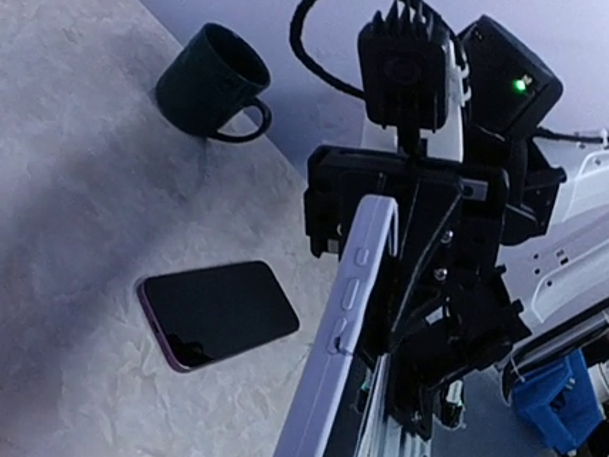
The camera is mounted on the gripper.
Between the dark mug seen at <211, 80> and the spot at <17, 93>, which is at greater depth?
The dark mug seen at <211, 80>.
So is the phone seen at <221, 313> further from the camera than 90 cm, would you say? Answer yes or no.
No.
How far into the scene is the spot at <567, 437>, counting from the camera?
72.9 cm.
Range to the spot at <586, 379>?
80.2 cm.
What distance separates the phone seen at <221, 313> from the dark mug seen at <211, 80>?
21.9 cm.
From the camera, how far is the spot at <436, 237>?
20.4 cm.
